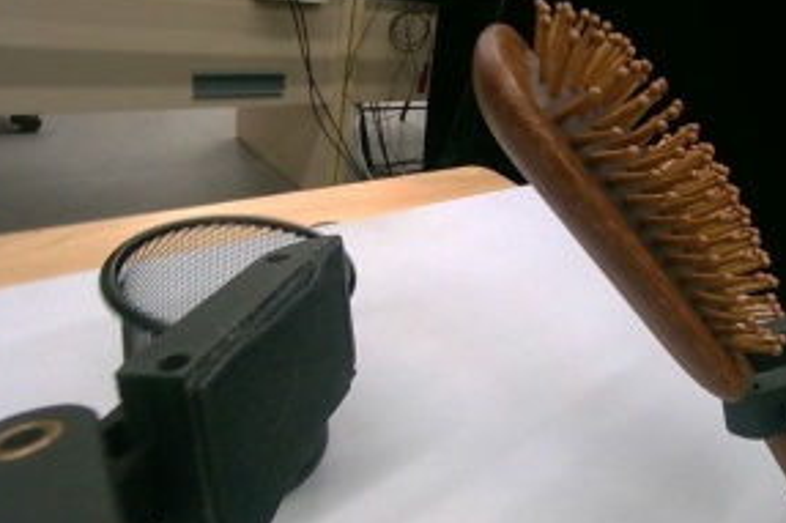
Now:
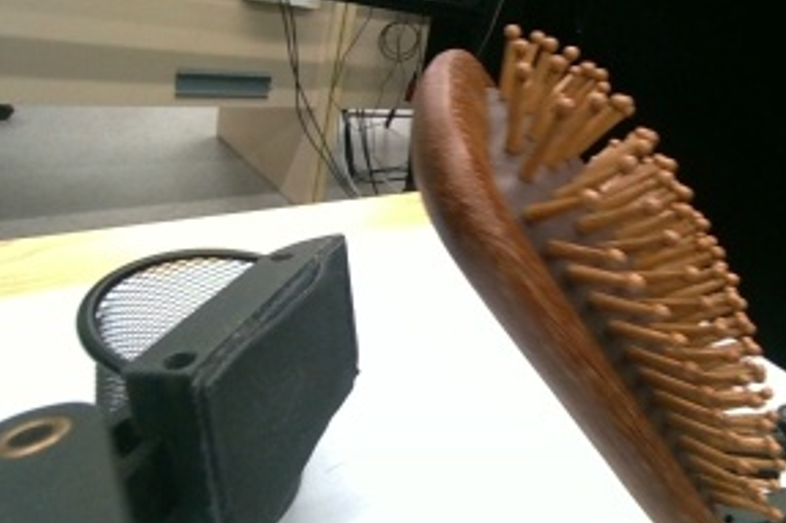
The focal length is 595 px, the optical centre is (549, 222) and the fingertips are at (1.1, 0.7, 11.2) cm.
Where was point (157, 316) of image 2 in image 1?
[178, 280]
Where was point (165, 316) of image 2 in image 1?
[186, 281]
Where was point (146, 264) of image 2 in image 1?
[166, 229]
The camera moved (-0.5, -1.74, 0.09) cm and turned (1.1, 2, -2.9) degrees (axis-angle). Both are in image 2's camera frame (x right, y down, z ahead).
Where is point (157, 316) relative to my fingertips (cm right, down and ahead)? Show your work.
In image 1: (178, 280)
Lens distortion: small
Corrected for the turn = (178, 280) rotated by (-1.1, -2, 2.9) degrees = (145, 273)
Disparity in y = 273 - 316 = -43 px
Pixels from centre = 273 - 222 = 51 px
Depth = (focal length * move down - pixels from centre * move ahead) / disparity = (595 * (-1.74) - 51 * 0.09) / (-43) = (-1035.3 - 4.59) / (-43) = -1039.89 / (-43) = 24.2 cm
Right of the camera: about -16.1 cm
Down from the camera: about 3.8 cm
From the fingertips = (right, down, depth) - fingertips = (-16.1, 3.8, 24.2) - (1.1, 0.7, 11.2) = (-17.2, 3.1, 13.0) cm
Is that point where the fingertips would close? no
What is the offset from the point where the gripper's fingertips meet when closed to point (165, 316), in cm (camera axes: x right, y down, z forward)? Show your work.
In image 1: (186, 281)
Lens distortion: small
Corrected for the turn = (186, 281) rotated by (-1.1, -2, 2.9) degrees = (153, 275)
Disparity in y = 275 - 316 = -41 px
Pixels from centre = 275 - 222 = 53 px
Depth = (focal length * move down - pixels from centre * move ahead) / disparity = (595 * (-1.74) - 53 * 0.09) / (-41) = (-1035.3 - 4.77) / (-41) = -1040.07 / (-41) = 25.4 cm
Right of the camera: about -16.6 cm
Down from the camera: about 4.0 cm
From the fingertips = (right, down, depth) - fingertips = (-16.6, 4.0, 25.4) - (1.1, 0.7, 11.2) = (-17.7, 3.3, 14.2) cm
Is that point where the fingertips would close? no
